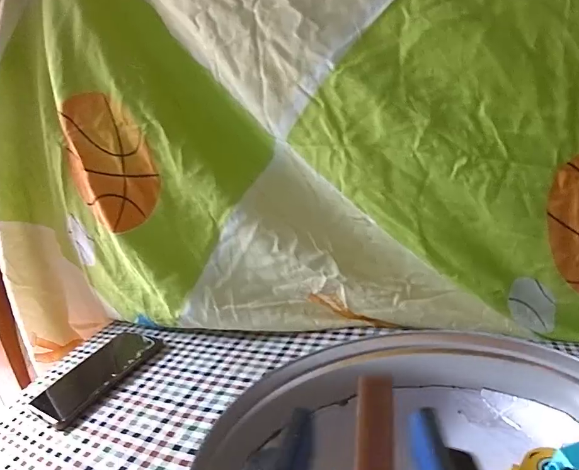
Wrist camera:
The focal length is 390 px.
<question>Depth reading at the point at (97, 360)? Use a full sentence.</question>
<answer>The point at (97, 360) has a depth from the camera of 36.7 cm.</answer>
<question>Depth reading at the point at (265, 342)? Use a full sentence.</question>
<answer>The point at (265, 342) has a depth from the camera of 39.1 cm.</answer>
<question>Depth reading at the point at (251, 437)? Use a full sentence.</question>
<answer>The point at (251, 437) has a depth from the camera of 20.6 cm.</answer>
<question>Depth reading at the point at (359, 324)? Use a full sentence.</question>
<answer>The point at (359, 324) has a depth from the camera of 39.0 cm.</answer>
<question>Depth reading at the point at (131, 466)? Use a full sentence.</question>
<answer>The point at (131, 466) has a depth from the camera of 22.7 cm.</answer>
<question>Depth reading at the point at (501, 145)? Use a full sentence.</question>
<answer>The point at (501, 145) has a depth from the camera of 28.7 cm.</answer>
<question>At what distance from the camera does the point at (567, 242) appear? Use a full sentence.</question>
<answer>The camera sees the point at (567, 242) at a depth of 28.8 cm.</answer>
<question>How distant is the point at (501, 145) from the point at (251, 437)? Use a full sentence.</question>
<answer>A straight line from the point at (251, 437) to the point at (501, 145) would be 29.6 cm long.</answer>
